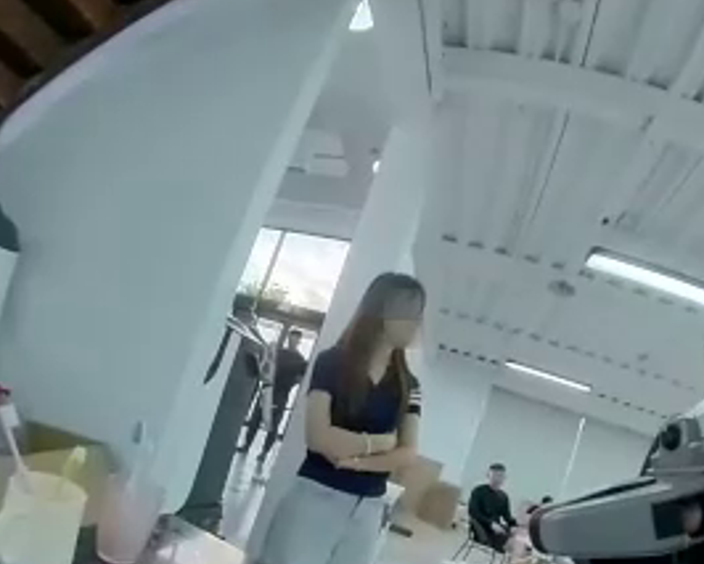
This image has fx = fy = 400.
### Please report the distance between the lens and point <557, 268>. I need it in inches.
133 inches.

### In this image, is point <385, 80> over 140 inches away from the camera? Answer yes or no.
No

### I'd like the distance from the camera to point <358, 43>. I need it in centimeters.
About 254 centimeters from the camera.

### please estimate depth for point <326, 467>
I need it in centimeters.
It's roughly 113 centimeters from the lens.

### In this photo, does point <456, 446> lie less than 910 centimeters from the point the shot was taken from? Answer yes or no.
Yes

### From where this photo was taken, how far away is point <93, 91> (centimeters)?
154 centimeters or so.

